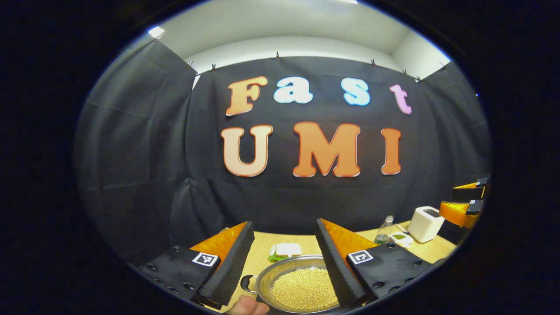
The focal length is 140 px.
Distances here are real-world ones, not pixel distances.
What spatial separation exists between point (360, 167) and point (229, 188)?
73.1 centimetres

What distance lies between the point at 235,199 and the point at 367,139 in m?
0.824

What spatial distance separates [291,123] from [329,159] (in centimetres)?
27.9

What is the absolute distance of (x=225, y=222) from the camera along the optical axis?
0.773 m

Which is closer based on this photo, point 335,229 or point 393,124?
point 335,229

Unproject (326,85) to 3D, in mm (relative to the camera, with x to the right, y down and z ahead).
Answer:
(268, -471, 674)

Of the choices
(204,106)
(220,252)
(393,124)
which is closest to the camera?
(220,252)

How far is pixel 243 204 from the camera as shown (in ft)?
2.421

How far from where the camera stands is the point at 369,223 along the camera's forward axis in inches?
23.84

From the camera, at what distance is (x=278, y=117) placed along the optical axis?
711mm

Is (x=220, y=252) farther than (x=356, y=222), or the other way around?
(x=356, y=222)

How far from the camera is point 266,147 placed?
0.714 meters

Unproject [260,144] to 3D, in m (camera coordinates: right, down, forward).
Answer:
(-0.096, -0.082, 0.717)

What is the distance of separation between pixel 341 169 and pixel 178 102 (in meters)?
1.103

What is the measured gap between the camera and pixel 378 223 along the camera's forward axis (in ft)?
1.942

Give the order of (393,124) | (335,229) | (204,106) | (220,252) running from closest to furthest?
1. (220,252)
2. (335,229)
3. (393,124)
4. (204,106)

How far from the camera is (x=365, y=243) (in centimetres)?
7.2

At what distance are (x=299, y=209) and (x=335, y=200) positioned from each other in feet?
0.631

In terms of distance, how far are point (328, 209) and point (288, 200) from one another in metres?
0.216

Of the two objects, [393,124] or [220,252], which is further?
[393,124]

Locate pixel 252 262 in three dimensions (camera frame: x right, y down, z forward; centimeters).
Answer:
(-10.9, 48.1, 40.8)

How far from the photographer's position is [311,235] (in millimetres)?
620

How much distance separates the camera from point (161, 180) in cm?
54.5
